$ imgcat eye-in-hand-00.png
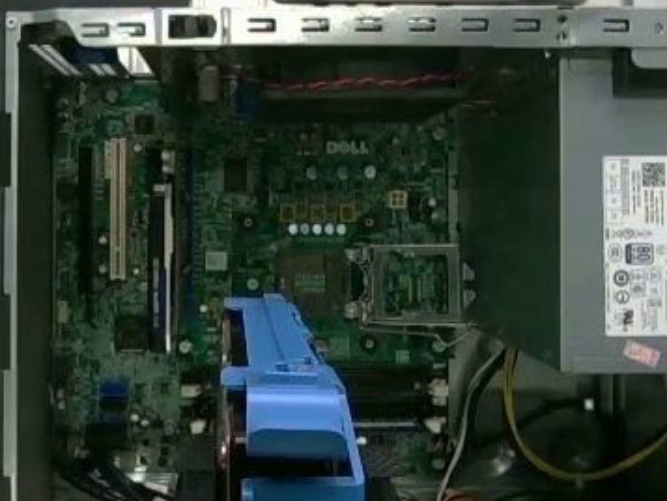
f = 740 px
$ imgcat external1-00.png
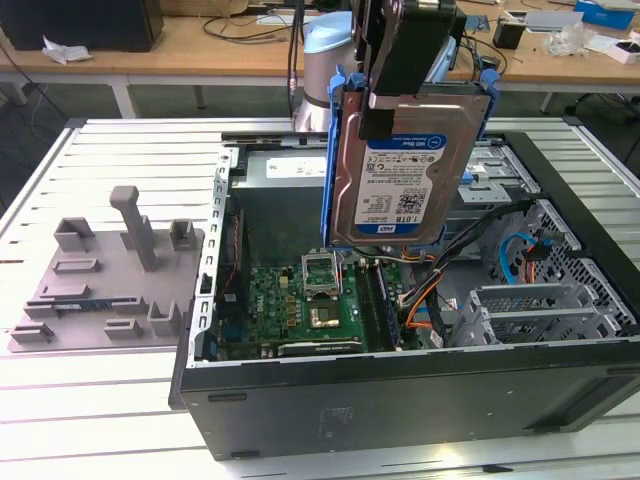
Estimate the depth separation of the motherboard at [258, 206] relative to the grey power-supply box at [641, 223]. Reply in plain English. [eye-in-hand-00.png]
Close to 117 mm.
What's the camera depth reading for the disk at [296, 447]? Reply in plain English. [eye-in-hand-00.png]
The depth is 133 mm.
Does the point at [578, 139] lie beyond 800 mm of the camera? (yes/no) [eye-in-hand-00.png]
no
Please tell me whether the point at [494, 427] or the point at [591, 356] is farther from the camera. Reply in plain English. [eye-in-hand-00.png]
The point at [494, 427] is further.
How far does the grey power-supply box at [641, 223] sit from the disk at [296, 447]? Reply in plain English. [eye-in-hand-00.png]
Looks like 253 mm.
